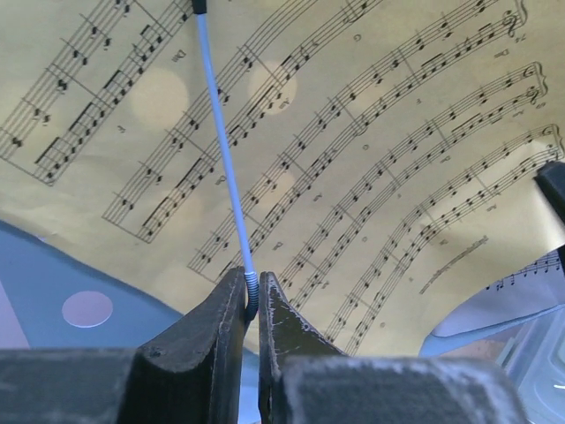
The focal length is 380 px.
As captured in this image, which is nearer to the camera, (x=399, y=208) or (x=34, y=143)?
(x=34, y=143)

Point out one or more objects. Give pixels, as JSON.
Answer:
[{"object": "retainer wire", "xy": [225, 150]}]

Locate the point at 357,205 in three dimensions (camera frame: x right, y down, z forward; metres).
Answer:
(0.036, -0.003, 0.186)

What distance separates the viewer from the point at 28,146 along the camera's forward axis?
127 millimetres

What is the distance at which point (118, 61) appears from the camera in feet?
0.411

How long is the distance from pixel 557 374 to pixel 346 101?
0.571m

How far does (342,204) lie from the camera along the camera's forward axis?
7.18 inches

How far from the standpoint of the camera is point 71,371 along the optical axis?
0.104ft

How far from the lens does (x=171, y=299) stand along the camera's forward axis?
167 millimetres

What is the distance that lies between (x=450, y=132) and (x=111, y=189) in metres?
0.153

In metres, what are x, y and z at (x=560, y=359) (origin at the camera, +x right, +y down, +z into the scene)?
(0.399, 0.211, 0.546)

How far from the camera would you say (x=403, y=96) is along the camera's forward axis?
166mm

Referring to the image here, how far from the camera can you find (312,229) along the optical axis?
18.1cm

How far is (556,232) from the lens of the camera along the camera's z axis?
0.185 meters

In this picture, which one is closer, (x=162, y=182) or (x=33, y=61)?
(x=33, y=61)

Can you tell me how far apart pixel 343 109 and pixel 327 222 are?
5.3 centimetres

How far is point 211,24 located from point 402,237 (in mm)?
141

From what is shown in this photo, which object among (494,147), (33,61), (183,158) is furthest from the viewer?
(494,147)
